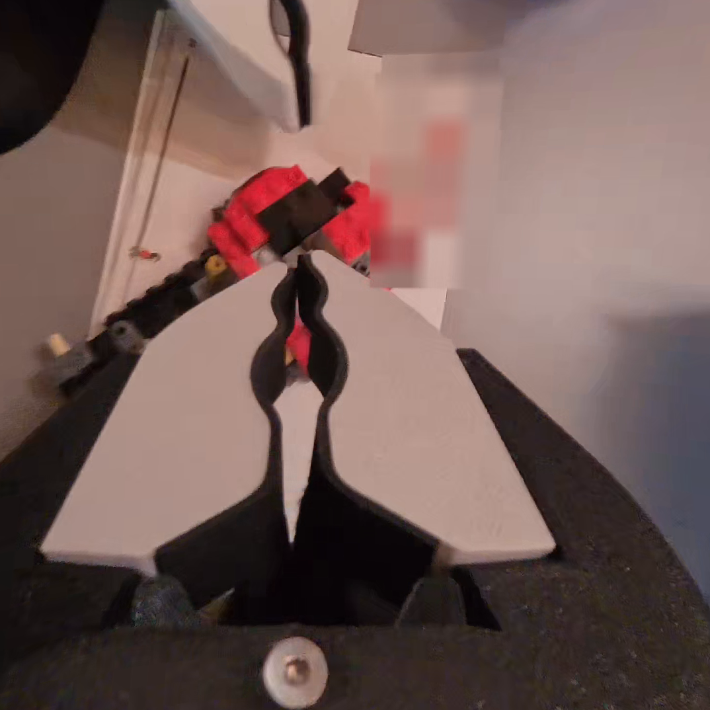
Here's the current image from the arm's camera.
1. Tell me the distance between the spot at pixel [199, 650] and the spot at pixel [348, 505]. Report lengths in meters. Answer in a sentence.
The vector from the spot at pixel [199, 650] to the spot at pixel [348, 505] has a length of 0.025 m.
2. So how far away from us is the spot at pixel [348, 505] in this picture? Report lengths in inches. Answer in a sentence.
The spot at pixel [348, 505] sits 2.8 in from the camera.
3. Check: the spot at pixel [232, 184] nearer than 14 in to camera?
Yep
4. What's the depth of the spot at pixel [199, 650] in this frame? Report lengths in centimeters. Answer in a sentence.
The estimated depth of the spot at pixel [199, 650] from the camera is 5.3 cm.
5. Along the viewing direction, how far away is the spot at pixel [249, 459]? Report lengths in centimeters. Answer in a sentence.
From where the picture was taken, the spot at pixel [249, 459] is about 7.6 cm away.
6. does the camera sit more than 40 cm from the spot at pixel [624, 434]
Nope
